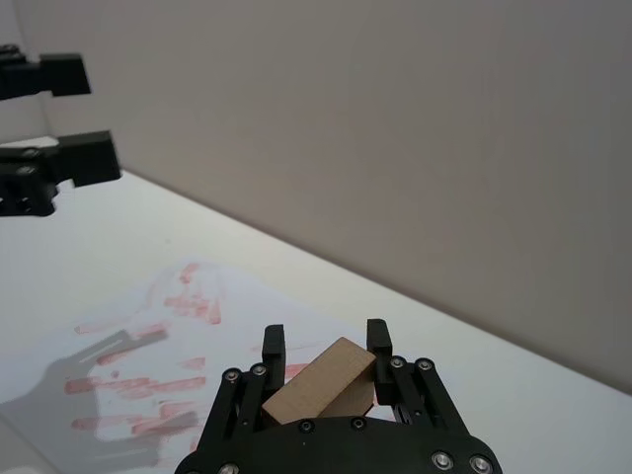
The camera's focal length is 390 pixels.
> The point at [164, 233] and the stamp at [321, 386]: which one is nearer to the camera?
The stamp at [321, 386]
> What distance is the point at [407, 236] from the camera at?
15.0 inches
> Find the difference in distance from the camera, the point at [163, 105] versus the point at [579, 64].
10.2 inches
> Need to know if the point at [22, 130] is further from the camera than the point at [577, 78]. (yes/no)
Yes
> From this vantage point, how far off is the point at [118, 434]?
10.1 inches
> How far is it from the point at [407, 236] over to the stamp at [321, 386]?
10.3 inches
